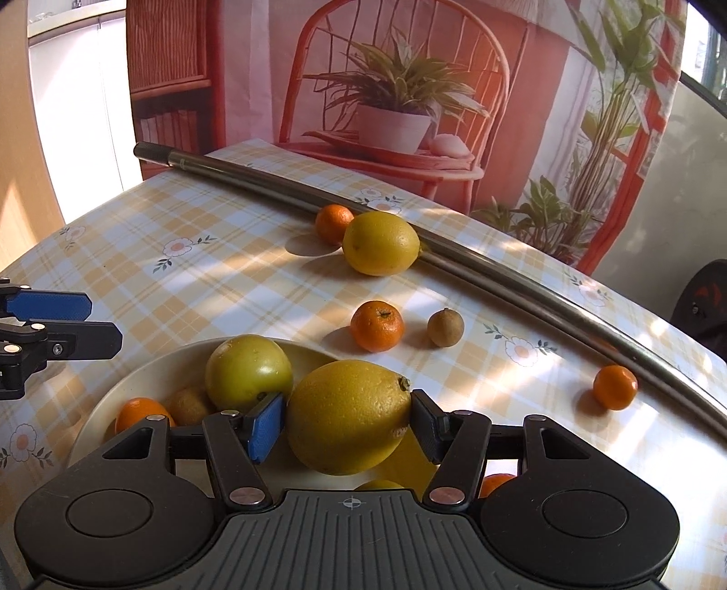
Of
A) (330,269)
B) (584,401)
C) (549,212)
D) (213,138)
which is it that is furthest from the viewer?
(549,212)

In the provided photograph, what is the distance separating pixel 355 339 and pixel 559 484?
0.19 m

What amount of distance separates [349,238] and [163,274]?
0.17 m

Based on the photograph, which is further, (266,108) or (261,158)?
(266,108)

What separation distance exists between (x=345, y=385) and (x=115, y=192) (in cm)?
129.0

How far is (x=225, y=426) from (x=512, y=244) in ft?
1.25

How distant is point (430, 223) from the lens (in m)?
0.37

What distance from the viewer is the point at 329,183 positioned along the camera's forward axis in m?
0.41

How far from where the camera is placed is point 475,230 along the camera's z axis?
0.37 m

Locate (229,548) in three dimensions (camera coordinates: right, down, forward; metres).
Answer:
(-0.019, 0.037, 0.043)

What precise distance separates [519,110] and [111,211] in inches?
28.29

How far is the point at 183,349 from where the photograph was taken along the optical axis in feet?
0.60

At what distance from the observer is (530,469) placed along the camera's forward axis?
0.06m

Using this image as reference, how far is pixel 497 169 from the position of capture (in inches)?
24.66

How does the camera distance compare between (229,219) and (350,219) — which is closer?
(350,219)

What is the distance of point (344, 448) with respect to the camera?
0.387 ft

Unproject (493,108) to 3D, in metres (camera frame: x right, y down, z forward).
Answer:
(0.281, -0.404, 0.521)

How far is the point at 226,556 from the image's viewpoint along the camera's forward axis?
0.04 meters

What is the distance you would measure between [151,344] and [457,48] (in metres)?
0.64

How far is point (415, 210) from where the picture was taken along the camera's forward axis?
386 millimetres

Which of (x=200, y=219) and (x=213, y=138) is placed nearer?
(x=200, y=219)

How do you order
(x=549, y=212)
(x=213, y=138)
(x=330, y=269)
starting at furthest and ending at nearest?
(x=549, y=212), (x=213, y=138), (x=330, y=269)

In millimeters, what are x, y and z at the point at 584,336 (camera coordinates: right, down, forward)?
(207, 17, 246)
